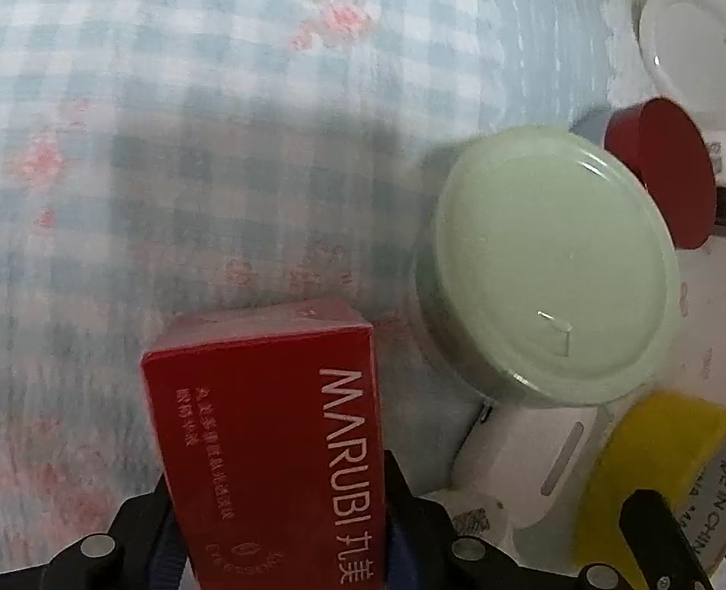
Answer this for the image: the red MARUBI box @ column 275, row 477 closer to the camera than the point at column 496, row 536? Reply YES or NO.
YES
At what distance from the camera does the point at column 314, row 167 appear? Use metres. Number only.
0.129
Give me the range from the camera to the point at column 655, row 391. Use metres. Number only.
0.164
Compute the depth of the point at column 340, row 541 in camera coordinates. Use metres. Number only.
0.086
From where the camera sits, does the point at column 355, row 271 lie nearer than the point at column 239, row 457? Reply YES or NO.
NO
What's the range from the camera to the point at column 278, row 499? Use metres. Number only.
0.082
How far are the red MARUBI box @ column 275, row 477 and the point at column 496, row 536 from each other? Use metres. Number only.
0.076
